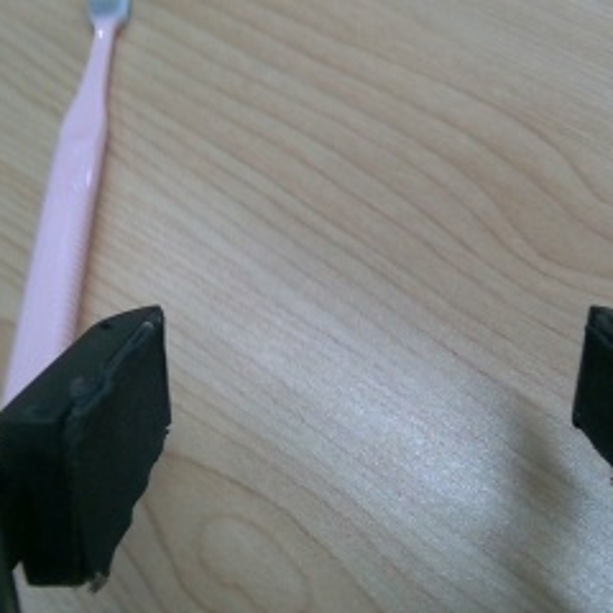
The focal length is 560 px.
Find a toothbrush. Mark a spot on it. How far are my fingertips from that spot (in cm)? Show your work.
Where the fingertips would meet: pixel (367, 338), depth ≈ 11.2 cm
Toothbrush: pixel (65, 218), depth ≈ 14.5 cm
Forward = object depth - fingertip depth = 14.5 - 11.2 = 3.3 cm
Right of the fingertips ≈ -7.6 cm
Down from the fingertips ≈ -2.9 cm
Straight-line distance = sqrt(forward^2 + right^2 + down^2) = sqrt(3.3^2 + (-7.6)^2 + (-2.9)^2) = 8.8 cm
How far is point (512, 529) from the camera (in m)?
0.11
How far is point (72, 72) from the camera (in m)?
0.17
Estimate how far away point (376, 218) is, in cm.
14.3
